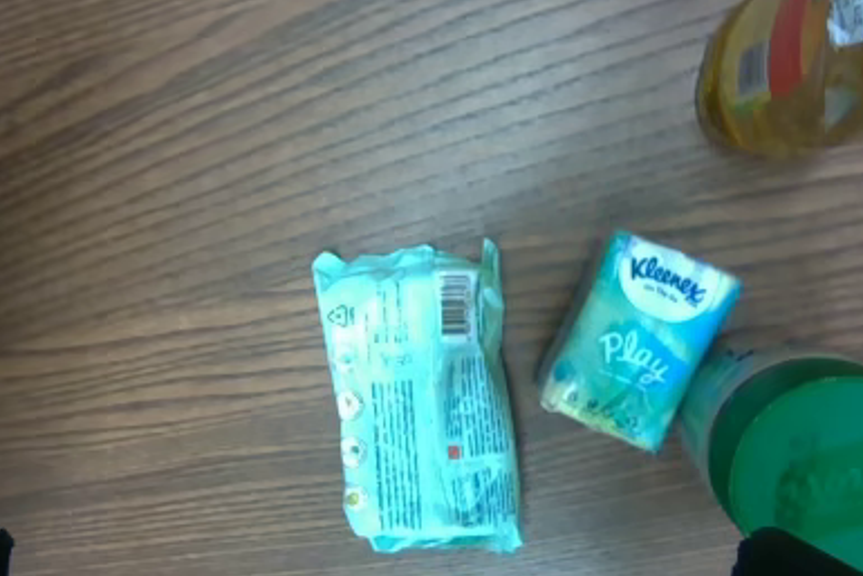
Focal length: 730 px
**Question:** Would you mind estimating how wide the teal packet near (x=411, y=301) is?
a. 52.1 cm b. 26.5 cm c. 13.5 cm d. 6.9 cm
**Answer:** d.

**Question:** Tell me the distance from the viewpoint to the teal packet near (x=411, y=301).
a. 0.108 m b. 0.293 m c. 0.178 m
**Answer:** b.

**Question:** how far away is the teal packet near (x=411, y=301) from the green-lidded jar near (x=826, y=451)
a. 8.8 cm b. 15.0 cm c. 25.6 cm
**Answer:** b.

